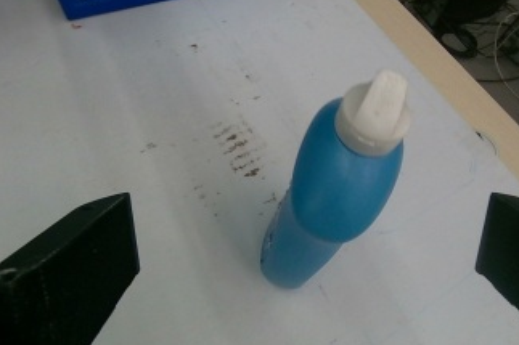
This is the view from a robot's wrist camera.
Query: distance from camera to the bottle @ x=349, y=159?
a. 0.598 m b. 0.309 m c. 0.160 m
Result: c
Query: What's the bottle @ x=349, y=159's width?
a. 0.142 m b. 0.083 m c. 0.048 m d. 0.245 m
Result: c
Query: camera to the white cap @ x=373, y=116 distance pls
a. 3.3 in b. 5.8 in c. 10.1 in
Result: b
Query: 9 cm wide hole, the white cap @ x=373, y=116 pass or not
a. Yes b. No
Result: a
